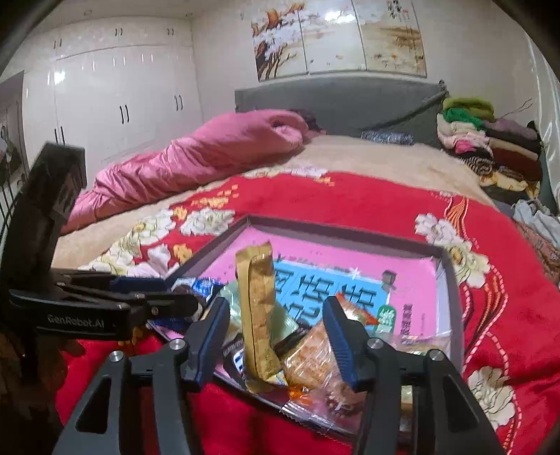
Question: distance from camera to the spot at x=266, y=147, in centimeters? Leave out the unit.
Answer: 82.4

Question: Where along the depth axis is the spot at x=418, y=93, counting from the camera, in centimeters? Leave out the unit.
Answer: 133.5

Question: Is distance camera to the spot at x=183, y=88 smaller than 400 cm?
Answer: Yes.

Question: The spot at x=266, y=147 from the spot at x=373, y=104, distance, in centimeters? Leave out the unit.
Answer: 138.6

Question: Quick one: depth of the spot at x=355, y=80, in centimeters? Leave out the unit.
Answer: 158.4

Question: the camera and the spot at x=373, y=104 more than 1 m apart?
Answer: Yes.

